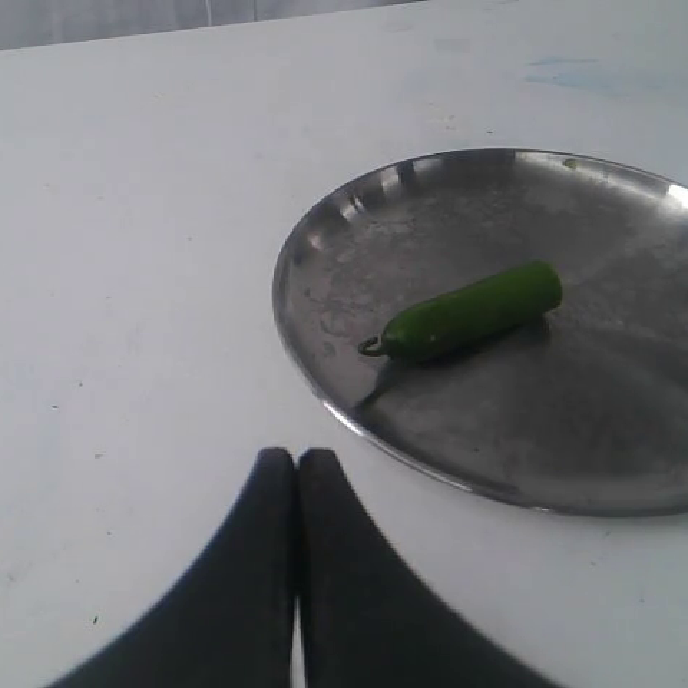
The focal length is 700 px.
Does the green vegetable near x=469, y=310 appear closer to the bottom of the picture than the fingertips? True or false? False.
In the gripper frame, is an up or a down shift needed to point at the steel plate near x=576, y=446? Down.
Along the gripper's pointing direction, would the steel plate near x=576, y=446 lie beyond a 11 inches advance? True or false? False.
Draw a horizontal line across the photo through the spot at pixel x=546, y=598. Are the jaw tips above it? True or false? True.
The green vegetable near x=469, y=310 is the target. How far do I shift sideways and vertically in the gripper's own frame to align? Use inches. Right 3.0 inches / down 1.4 inches.
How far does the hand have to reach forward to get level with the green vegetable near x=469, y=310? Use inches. Approximately 7.4 inches.
